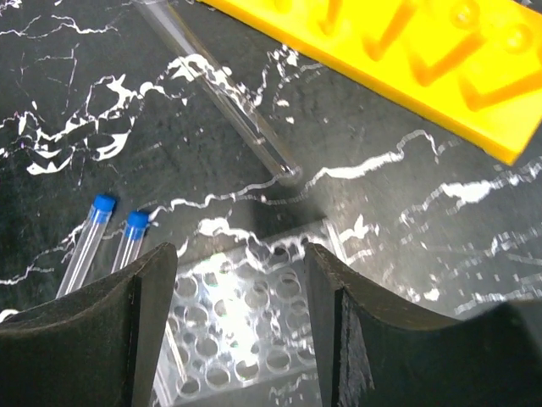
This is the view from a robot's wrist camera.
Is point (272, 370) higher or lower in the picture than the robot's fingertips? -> Lower
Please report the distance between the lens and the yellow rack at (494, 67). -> Approximately 8.1 inches
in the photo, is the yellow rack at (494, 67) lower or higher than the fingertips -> Higher
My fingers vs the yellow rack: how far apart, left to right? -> Right by 5.7 inches
